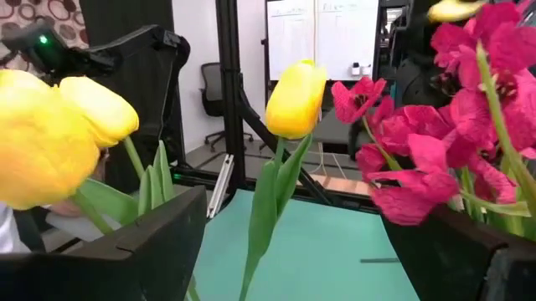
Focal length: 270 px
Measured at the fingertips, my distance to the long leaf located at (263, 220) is 6.9 cm.
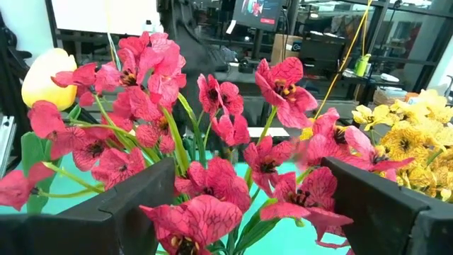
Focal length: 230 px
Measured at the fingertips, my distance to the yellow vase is 16.0 cm.
